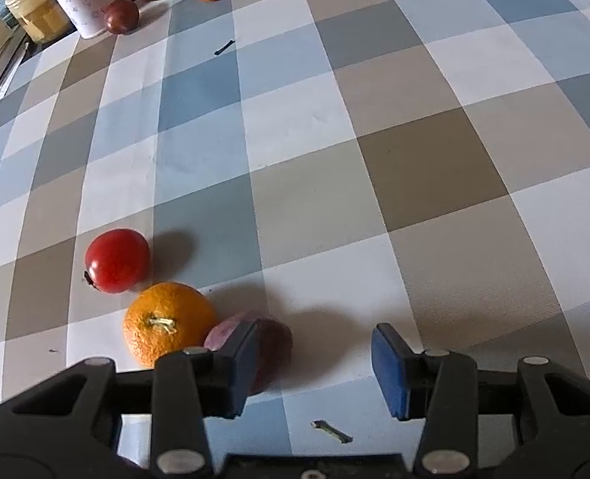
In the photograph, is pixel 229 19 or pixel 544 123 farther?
pixel 229 19

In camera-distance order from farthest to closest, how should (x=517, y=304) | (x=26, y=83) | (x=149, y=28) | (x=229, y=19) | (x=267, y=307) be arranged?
(x=26, y=83) → (x=149, y=28) → (x=229, y=19) → (x=267, y=307) → (x=517, y=304)

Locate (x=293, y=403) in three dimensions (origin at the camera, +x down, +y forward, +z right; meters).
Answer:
(0.070, 0.185, -0.001)

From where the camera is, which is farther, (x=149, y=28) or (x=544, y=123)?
(x=149, y=28)

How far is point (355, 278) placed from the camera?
0.205m

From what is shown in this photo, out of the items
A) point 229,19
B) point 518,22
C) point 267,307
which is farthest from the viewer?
point 229,19

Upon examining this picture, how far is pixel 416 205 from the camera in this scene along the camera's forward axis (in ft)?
0.698

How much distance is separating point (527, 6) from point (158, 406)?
0.329m

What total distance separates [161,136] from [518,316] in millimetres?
246

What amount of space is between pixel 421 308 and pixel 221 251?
0.347 feet

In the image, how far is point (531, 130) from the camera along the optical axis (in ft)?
0.698

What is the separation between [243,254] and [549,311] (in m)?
0.149

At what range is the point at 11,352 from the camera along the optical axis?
24.7 cm

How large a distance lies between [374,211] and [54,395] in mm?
173

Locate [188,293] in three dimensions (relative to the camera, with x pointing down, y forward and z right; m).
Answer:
(0.023, 0.193, -0.047)

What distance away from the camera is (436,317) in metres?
0.185

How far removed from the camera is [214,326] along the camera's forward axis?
0.196 meters

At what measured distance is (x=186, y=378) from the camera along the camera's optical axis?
0.271 ft

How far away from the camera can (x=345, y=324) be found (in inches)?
7.72

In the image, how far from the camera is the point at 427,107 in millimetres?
240

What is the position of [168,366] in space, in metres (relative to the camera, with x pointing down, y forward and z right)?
(0.026, 0.088, -0.026)

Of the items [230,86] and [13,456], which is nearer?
[13,456]

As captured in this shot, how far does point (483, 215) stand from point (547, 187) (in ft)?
0.122
